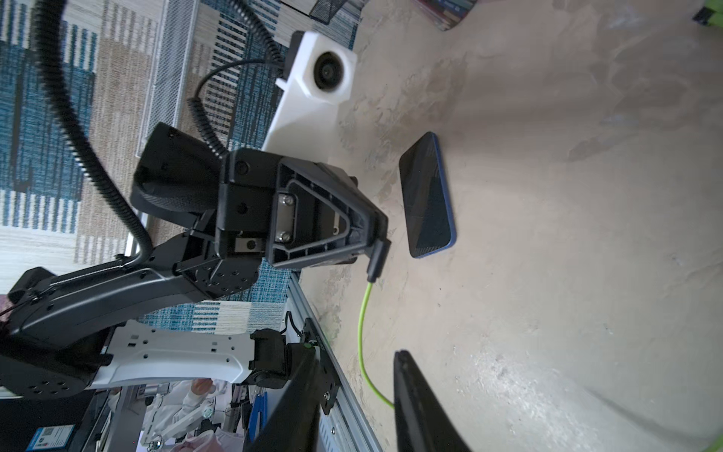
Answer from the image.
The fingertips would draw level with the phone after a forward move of 25 centimetres.
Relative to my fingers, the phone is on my right.
